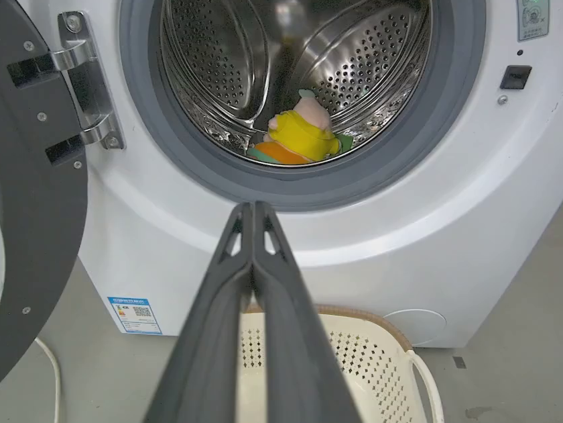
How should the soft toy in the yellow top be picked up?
Gently pinch it around its body.
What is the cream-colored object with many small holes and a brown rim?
It is a laundry basket.
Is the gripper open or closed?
The gripper is closed.
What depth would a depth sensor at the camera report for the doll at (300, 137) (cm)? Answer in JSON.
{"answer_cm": 52.3}
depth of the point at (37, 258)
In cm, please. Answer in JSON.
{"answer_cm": 30.3}
